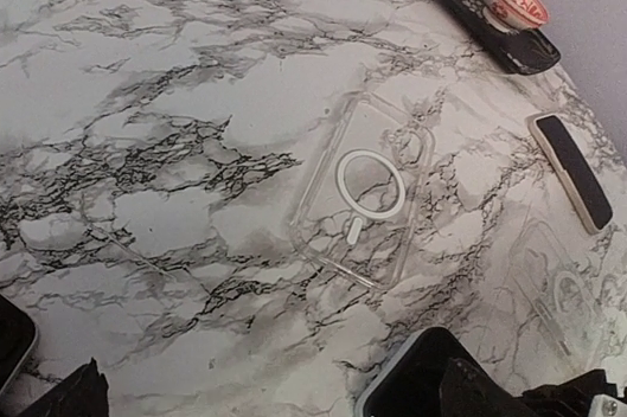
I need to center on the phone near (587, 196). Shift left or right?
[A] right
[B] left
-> [A] right
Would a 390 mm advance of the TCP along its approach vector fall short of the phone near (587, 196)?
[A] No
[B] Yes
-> [A] No
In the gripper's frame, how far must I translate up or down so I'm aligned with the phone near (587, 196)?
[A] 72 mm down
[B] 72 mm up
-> [A] 72 mm down
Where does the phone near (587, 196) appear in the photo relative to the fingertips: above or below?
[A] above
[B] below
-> [A] above
